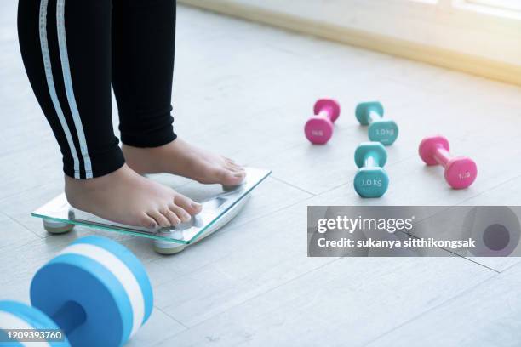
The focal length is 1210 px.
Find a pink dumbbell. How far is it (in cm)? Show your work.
Location: (451, 164)
Edge pixels: (422, 139), (472, 182)
Size in pixels = √((472 − 422)² + (182 − 139)²) = 66 px
Real size ≈ 12.2 cm
Depth = focal length × real size / size in pixels = 1210 × 12.2 / 66 = 223.7 cm
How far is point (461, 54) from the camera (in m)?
2.94
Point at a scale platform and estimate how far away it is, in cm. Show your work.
Location: (172, 236)
Edge pixels: (44, 227), (269, 174)
Size in pixels = √((269 − 44)² + (227 − 174)²) = 231 px
Real size ≈ 40.2 cm
Depth = focal length × real size / size in pixels = 1210 × 40.2 / 231 = 210.6 cm
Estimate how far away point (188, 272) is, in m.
2.00
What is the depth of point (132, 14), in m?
2.06
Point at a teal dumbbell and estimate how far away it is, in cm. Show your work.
Location: (371, 170)
Edge pixels: (370, 142), (371, 196)
Size in pixels = √((371 − 370)² + (196 − 142)²) = 54 px
Real size ≈ 9.9 cm
Depth = focal length × real size / size in pixels = 1210 × 9.9 / 54 = 221.8 cm
